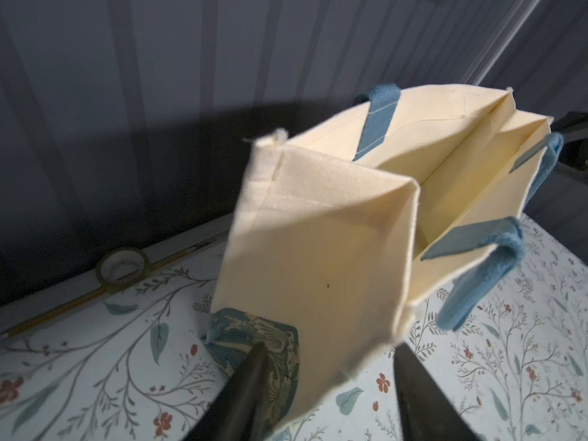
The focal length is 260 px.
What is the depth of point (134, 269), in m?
0.270
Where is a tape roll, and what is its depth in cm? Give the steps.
Pixel: (124, 264)
Edge pixels: (113, 250), (131, 285)
Span in the image = √((131 - 113)² + (285 - 250)²) = 39 px
Actual span ≈ 4.2 cm
Distance from the camera = focal length × actual span / span in the image = 260 × 4.2 / 39 = 28.0 cm
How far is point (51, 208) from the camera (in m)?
0.208
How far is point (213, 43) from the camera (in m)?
0.208
